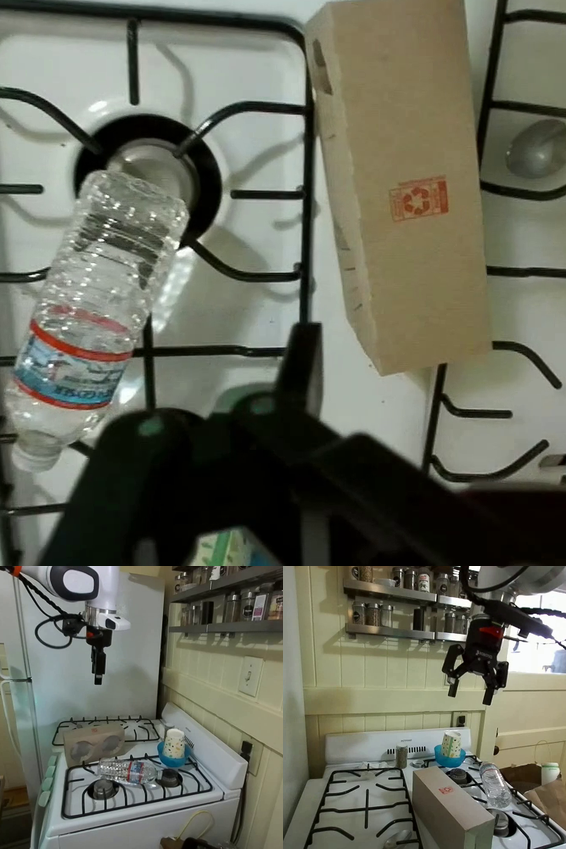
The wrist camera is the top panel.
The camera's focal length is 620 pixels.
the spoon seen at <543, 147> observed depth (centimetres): 42.2
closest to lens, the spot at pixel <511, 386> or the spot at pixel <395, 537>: spot at pixel <395, 537>
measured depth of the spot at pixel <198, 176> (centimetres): 45.2
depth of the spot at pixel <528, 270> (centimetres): 46.6
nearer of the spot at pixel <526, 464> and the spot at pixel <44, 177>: spot at pixel <44, 177>
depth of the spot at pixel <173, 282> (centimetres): 46.4
